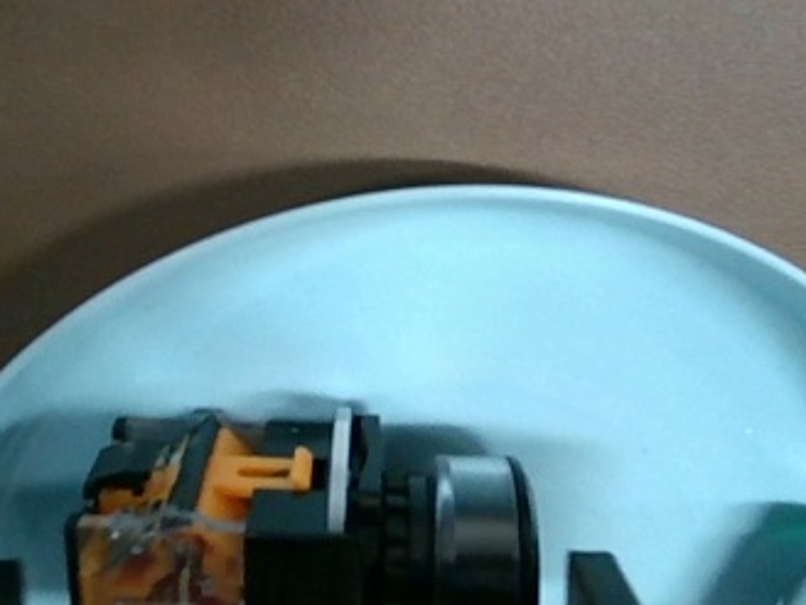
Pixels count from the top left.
**Question:** which way does the light blue plate at (645, 357) need to move to get to the orange switch at (303, 566)? left or right?
**Answer:** Left

**Question:** If the orange switch at (303, 566) were slid to the light blue plate at (645, 357), which way would it move in the image, down or up?
**Answer:** Up

